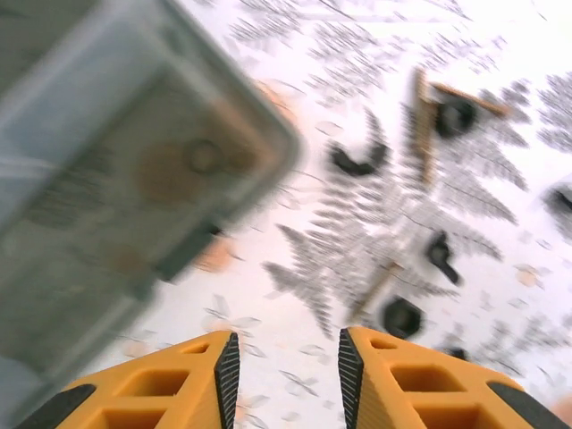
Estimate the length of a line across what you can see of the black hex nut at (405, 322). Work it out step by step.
Real size ≈ 1.9 cm
Edges: (387, 305), (415, 332)
Apparent size = √((415 - 387)² + (332 - 305)²) = 39 px
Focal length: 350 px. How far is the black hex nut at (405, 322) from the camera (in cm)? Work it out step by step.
Distance = focal length × real size / apparent size = 350 × 1.9 / 39 = 17.1 cm
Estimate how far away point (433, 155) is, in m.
0.169
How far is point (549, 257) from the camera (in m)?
0.182
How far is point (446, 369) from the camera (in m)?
0.067
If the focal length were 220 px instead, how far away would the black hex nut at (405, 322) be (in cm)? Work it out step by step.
Distance = focal length × real size / apparent size = 220 × 1.9 / 39 = 10.7 cm
